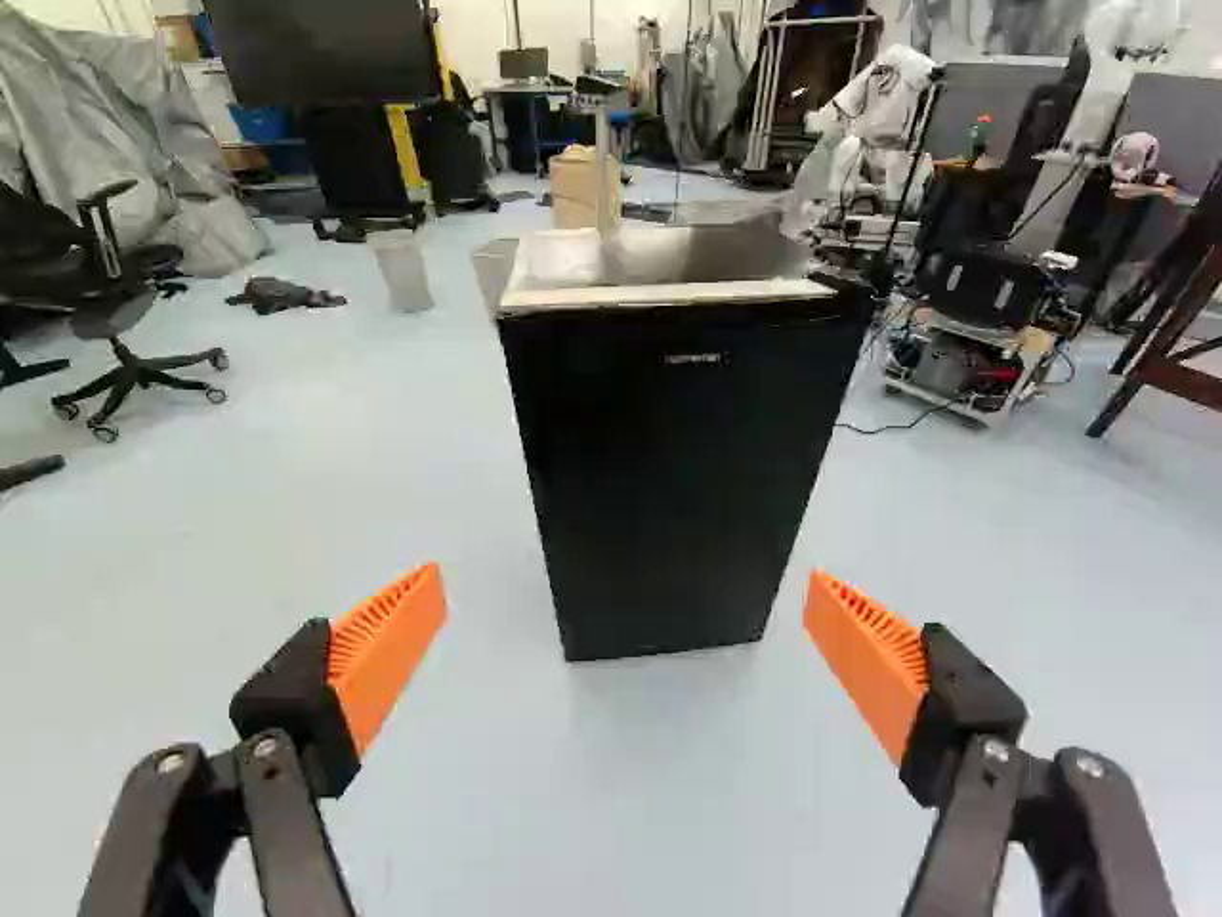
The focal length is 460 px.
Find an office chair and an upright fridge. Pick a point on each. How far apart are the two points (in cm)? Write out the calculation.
Office chair: pixel (121, 323), depth: about 161.0 cm
Upright fridge: pixel (680, 470), depth: about 69.9 cm
Offset across the image: about 202.8 cm
Depth offset = 161.0 - 69.9 = 91.1 cm
Straight-line distance = sqrt(offset across the image^2 + depth offset^2) = sqrt(202.8^2 + 91.1^2) = 222.3 cm
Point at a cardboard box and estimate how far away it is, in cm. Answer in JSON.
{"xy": [583, 190], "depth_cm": 344.6}
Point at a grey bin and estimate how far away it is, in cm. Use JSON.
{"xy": [403, 270], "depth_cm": 249.8}
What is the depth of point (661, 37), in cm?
675.4
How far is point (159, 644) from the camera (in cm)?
104.5
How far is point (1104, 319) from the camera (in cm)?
239.4
